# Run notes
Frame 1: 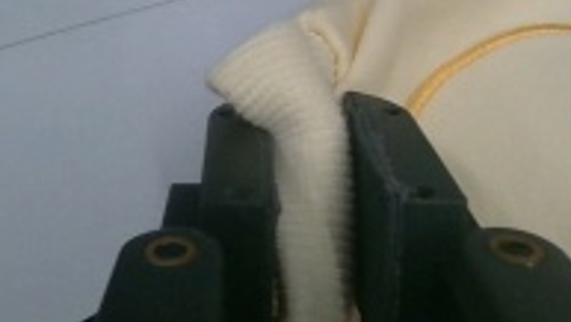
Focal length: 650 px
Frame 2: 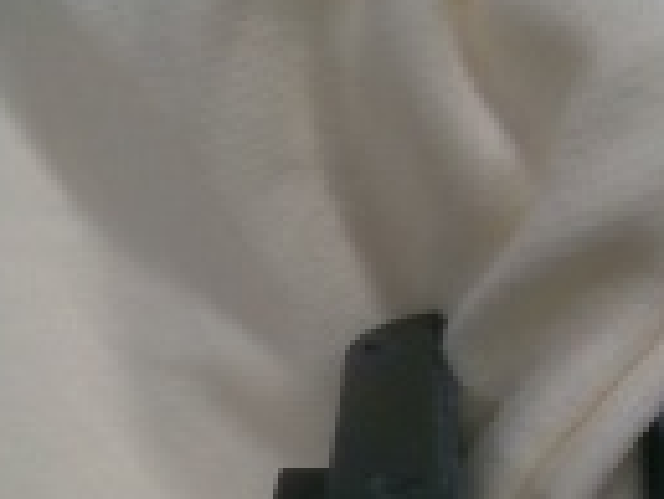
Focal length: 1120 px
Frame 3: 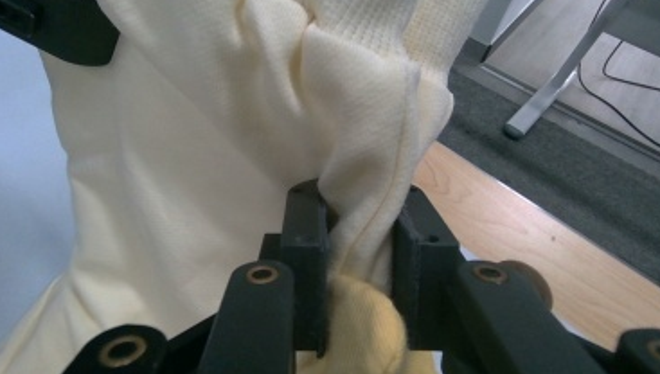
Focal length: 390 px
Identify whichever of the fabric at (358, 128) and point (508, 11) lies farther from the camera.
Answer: point (508, 11)
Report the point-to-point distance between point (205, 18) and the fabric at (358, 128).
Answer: 4.1 cm
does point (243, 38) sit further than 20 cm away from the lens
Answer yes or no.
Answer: no
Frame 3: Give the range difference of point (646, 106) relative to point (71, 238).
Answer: 123.1 cm
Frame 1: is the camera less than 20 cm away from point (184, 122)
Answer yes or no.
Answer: yes
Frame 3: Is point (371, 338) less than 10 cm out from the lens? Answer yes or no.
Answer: yes
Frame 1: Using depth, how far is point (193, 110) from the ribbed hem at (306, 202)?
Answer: 5.8 cm
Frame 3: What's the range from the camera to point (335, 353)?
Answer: 7.8 cm
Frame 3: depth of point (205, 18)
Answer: 8.4 cm
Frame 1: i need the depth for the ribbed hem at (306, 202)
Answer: 8.7 cm
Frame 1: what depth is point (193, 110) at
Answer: 13.7 cm
